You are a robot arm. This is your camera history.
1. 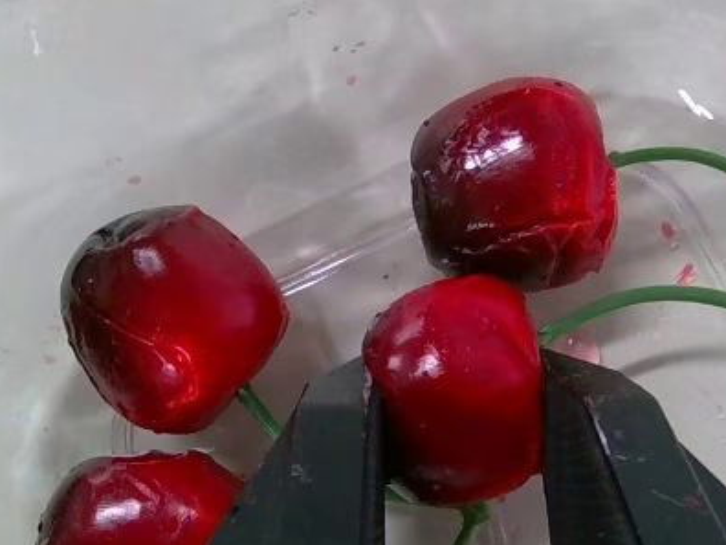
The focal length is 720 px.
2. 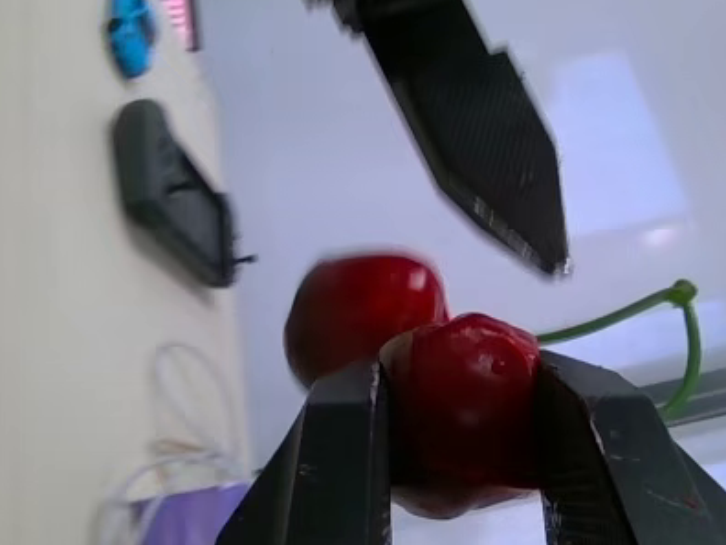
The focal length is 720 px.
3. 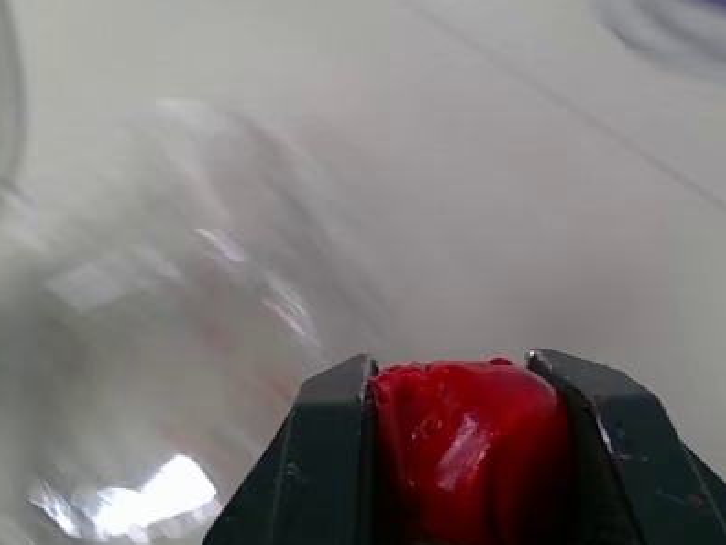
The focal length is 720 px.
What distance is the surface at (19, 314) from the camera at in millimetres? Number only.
329

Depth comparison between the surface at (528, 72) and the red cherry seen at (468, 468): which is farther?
surface at (528, 72)

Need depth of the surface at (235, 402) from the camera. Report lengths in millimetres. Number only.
294

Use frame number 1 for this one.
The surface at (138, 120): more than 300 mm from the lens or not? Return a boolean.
false

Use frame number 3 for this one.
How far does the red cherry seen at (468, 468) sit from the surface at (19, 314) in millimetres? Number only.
306

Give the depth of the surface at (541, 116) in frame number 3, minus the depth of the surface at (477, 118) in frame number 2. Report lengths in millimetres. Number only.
214

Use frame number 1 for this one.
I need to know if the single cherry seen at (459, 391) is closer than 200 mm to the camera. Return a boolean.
true

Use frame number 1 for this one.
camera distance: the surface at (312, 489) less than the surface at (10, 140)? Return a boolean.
true

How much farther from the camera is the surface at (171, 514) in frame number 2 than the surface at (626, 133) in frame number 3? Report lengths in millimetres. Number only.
53

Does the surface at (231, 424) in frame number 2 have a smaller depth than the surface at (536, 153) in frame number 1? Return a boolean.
false

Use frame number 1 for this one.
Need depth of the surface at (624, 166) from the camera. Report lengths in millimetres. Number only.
123

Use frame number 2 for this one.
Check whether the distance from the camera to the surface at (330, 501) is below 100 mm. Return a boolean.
true

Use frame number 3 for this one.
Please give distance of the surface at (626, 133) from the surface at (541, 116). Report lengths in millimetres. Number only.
42

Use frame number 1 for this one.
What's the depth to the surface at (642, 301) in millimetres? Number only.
119

